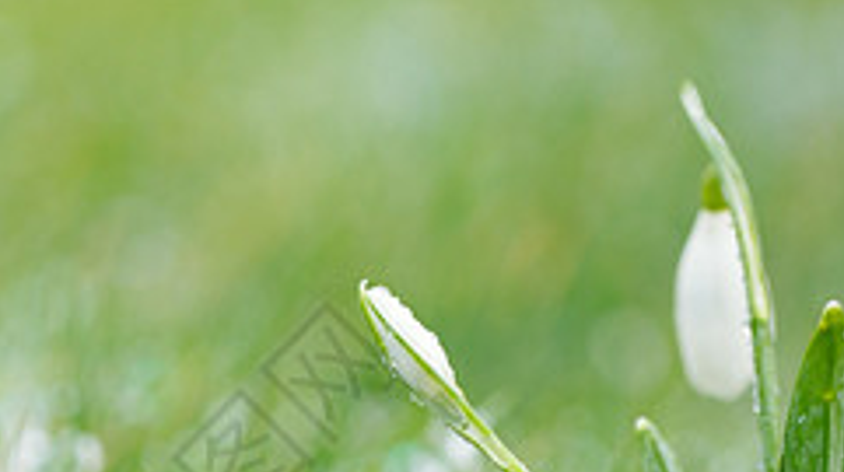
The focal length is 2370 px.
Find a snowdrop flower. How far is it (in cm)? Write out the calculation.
Pixel: (712, 302)
Edge pixels: (709, 180), (719, 396)
Apparent size = √((719 − 709)² + (396 − 180)²) = 216 px
Real size ≈ 2.7 cm
Distance = focal length × real size / apparent size = 2370 × 2.7 / 216 = 29.6 cm
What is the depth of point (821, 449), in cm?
27.4
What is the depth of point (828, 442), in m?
0.273
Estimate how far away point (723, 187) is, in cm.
28.8
